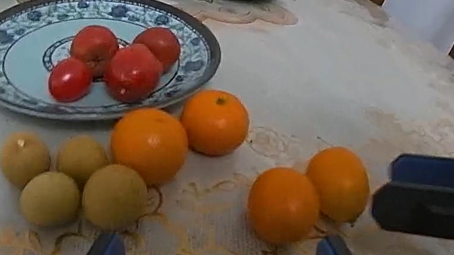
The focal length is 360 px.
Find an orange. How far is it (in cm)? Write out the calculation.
Location: (149, 139)
Endpoints: (118, 122), (182, 165)
Apparent size = sqrt((182 - 118)^2 + (165 - 122)^2) = 77 px
Physical size: about 3.4 cm
Depth = focal length * physical size / apparent size = 360 * 3.4 / 77 = 15.9 cm
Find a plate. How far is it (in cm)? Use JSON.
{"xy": [10, 56], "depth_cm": 21.6}
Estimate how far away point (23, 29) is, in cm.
24.2
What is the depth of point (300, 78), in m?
0.285
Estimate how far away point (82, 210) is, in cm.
15.0
